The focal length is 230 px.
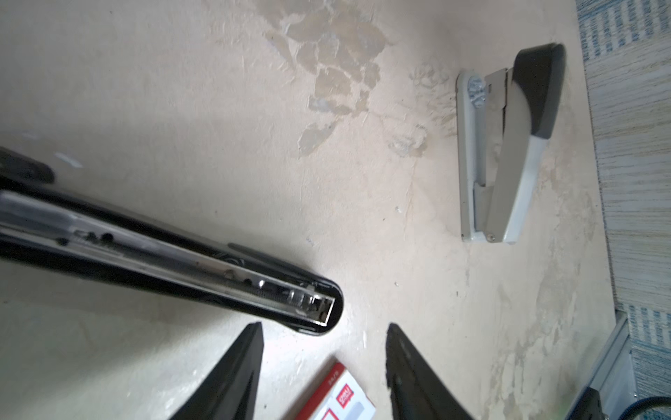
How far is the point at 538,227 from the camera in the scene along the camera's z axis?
29.2 centimetres

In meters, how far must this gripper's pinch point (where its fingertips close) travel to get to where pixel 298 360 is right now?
0.06

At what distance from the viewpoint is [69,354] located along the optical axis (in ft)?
0.32

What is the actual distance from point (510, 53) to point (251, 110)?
1.058ft

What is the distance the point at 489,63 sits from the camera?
255 mm

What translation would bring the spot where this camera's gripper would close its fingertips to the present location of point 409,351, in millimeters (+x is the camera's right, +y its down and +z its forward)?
(29, -7, -20)

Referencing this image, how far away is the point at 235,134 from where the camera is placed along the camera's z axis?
0.427 feet

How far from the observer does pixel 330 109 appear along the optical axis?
15.9 cm

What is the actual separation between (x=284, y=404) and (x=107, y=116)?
16.7cm

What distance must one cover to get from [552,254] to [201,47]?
1.427 ft

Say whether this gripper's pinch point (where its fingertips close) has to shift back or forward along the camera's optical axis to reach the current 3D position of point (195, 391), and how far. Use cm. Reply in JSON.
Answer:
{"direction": "back", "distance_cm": 3.1}

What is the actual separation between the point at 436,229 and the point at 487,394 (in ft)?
0.55

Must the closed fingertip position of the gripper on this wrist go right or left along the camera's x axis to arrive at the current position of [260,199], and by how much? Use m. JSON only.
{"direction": "left", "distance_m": 0.035}

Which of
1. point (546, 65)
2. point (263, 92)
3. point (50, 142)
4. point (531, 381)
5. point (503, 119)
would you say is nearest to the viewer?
point (50, 142)

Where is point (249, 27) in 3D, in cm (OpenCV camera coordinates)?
(-4.2, -9.5, 13.6)

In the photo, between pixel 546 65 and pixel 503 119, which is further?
pixel 503 119

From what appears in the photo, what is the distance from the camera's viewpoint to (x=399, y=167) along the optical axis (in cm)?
18.6

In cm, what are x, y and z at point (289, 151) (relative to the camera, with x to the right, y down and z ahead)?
(-2.0, -2.9, 14.4)

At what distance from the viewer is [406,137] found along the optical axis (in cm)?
19.1

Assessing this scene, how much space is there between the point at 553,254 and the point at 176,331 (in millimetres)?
423

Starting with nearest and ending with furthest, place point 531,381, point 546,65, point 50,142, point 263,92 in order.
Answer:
point 50,142, point 263,92, point 546,65, point 531,381

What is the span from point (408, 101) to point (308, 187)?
11.5 centimetres

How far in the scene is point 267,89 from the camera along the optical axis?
0.14 metres

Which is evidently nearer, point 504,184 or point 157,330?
point 157,330

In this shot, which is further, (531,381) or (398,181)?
(531,381)

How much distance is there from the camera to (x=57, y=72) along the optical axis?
98 mm

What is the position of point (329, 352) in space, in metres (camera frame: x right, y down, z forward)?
(0.005, 0.090, 0.152)
